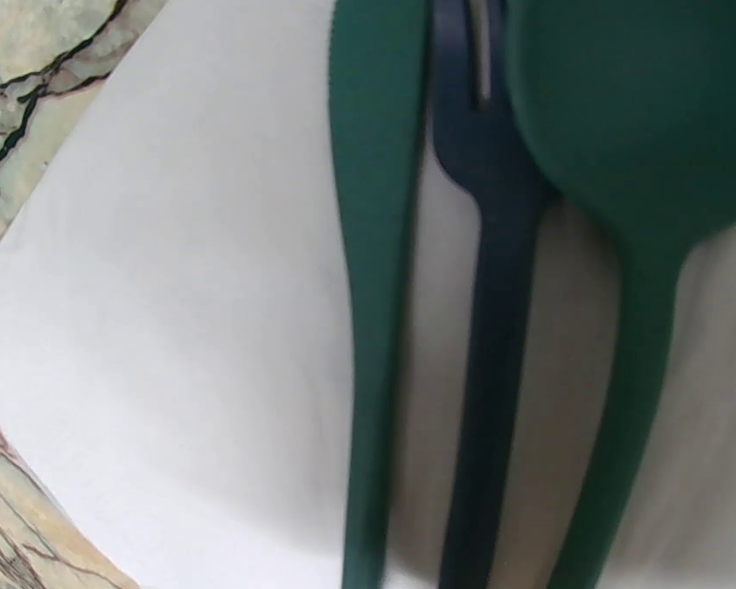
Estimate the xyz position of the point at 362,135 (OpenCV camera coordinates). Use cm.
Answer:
(-0.1, -2.2, 7.8)

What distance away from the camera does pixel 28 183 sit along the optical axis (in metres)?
0.112

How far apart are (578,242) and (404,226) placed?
0.024 metres

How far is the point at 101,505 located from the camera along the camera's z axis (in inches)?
5.23

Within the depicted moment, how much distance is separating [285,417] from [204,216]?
37 mm

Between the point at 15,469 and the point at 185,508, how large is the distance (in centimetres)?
7.9

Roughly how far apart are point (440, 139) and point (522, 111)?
0.67 inches

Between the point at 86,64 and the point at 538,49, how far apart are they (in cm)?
8.6

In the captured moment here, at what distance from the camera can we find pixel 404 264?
8.2cm

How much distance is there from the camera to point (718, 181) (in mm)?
58

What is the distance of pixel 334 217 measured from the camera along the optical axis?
0.281 ft

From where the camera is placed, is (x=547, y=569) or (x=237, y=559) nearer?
(x=547, y=569)

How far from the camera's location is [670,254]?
6.4cm

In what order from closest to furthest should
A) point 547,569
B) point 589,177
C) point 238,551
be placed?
point 589,177, point 547,569, point 238,551

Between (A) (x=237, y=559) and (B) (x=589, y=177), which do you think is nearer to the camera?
(B) (x=589, y=177)

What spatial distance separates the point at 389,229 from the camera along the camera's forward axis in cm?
8.1

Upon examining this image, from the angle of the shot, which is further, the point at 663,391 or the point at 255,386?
the point at 255,386

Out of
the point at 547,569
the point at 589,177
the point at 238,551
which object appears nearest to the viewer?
the point at 589,177

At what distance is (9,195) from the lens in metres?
0.116

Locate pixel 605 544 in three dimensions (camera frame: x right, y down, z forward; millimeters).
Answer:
(37, 38, 79)

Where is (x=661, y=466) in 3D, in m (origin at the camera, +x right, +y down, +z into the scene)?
(0.044, 0.025, 0.075)

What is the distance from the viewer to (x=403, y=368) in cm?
8.8
